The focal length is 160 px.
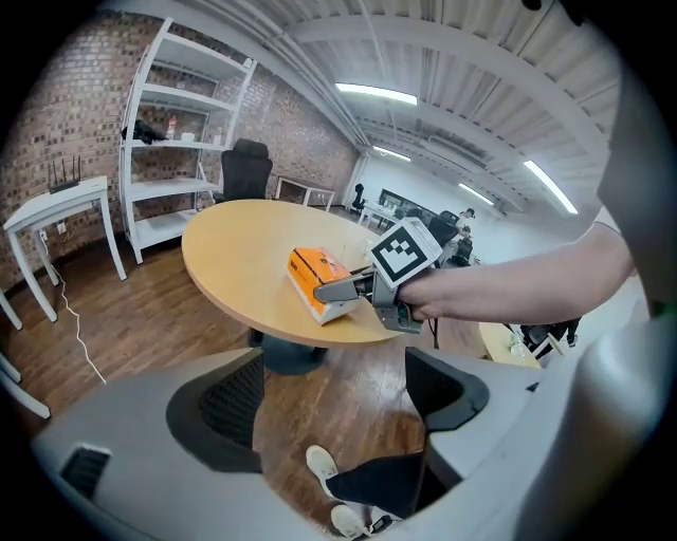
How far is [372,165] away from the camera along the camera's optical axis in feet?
16.892

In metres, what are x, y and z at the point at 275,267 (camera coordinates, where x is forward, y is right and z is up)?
(0.394, -0.164, -0.004)

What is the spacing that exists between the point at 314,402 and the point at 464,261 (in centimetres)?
449.7

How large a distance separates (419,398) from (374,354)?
1.202m

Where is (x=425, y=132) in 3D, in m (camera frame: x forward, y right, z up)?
(2.843, 2.037, 3.169)

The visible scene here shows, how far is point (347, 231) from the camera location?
877 mm

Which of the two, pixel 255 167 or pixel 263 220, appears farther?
pixel 255 167

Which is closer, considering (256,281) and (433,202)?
(256,281)

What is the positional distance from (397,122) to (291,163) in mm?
2735

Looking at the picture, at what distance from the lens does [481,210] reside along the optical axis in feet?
13.932

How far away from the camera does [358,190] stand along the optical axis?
17.501 ft

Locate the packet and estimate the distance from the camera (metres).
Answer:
[312, 274], 0.297 metres

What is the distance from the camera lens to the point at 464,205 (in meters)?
4.434

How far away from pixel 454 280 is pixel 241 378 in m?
0.234

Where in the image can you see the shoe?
[323,466]

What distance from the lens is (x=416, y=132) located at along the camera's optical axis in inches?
120.08

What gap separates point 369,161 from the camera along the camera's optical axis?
5.146m

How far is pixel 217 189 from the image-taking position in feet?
4.599

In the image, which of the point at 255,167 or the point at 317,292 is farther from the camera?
the point at 255,167
